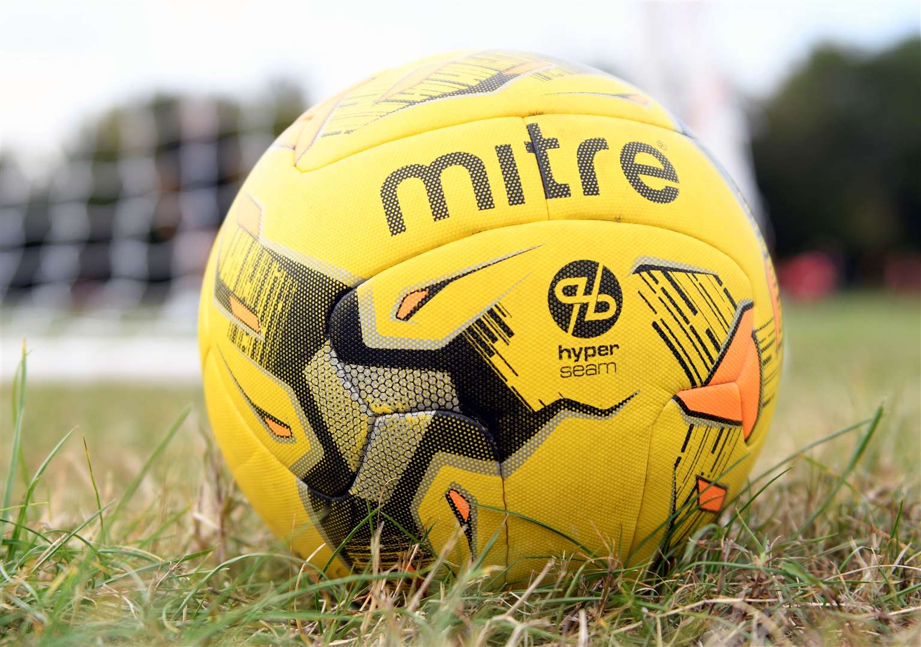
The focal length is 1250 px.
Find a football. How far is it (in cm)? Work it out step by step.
Pixel: (489, 322)
Edges: (199, 327), (779, 317)
Apparent size = √((779 − 199)² + (327 − 317)²) = 580 px
Actual size ≈ 22.0 cm
Depth = focal length × actual size / apparent size = 1250 × 22.0 / 580 = 47.4 cm
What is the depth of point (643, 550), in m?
0.490
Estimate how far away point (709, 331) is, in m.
0.482
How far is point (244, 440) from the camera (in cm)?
50.5
